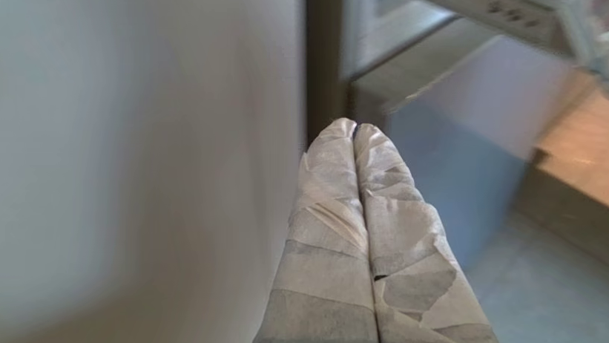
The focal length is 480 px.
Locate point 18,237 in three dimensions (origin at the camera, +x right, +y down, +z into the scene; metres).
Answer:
(-0.206, 0.047, 0.349)

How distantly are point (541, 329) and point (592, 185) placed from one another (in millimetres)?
523

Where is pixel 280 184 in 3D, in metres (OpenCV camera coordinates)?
(-0.030, 0.014, 0.553)

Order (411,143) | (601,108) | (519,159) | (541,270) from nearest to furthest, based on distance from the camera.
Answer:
1. (411,143)
2. (519,159)
3. (541,270)
4. (601,108)

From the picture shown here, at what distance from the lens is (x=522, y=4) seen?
409 mm

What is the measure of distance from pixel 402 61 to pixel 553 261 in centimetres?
96.1

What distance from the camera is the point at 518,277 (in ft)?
3.97

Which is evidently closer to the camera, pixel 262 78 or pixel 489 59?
pixel 262 78

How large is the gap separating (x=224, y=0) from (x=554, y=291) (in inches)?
44.90

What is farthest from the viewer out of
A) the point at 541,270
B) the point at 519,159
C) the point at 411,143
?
the point at 541,270

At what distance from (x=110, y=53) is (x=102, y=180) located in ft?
0.34

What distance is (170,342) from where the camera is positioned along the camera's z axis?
575mm

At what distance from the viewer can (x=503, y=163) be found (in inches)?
35.05

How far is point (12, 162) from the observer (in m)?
0.31

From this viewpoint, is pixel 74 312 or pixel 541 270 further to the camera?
pixel 541 270

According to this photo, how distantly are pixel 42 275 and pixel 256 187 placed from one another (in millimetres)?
215

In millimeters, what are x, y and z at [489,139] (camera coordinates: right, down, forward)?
(282, -50, 746)

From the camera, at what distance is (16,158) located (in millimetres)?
316

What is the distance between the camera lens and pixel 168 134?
39.4cm

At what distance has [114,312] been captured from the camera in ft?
1.55

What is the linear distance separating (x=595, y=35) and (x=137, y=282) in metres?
0.46

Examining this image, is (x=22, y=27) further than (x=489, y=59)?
No

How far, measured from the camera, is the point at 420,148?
1.845ft
